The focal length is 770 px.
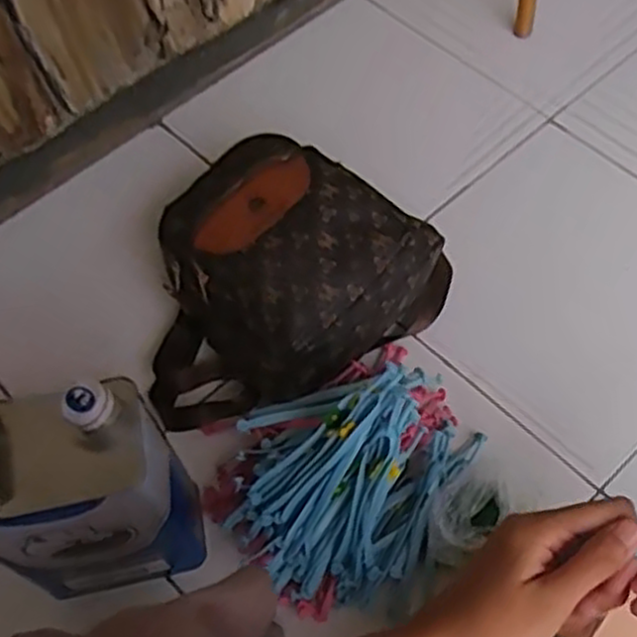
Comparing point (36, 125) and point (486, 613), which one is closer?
point (486, 613)

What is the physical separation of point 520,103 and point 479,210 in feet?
0.73

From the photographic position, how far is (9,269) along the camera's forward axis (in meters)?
1.07

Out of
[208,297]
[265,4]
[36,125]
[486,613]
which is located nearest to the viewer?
[486,613]

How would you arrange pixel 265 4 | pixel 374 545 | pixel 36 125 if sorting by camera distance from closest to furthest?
1. pixel 374 545
2. pixel 36 125
3. pixel 265 4

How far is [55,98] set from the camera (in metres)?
1.03

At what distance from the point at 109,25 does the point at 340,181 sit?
40.0 centimetres

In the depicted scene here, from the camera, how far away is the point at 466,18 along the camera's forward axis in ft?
4.18

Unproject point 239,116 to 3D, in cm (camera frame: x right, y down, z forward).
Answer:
(-11.2, -28.8, 116.6)

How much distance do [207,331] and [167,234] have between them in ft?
0.38

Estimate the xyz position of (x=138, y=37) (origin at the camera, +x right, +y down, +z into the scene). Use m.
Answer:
(-0.231, -0.360, 1.065)

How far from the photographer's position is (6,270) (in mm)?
1067

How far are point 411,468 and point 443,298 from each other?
22.1 centimetres

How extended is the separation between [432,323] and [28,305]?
1.825 ft

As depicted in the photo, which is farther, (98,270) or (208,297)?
(98,270)

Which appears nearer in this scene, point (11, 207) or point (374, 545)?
point (374, 545)

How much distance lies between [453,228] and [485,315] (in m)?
0.12

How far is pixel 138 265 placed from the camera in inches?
44.60

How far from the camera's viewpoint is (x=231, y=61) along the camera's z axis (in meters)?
1.17

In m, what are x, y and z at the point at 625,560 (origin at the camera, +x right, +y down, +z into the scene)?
(0.130, 0.102, 0.307)

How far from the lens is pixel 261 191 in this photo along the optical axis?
33.67 inches

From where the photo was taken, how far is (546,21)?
125.0cm

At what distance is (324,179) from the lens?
849 millimetres
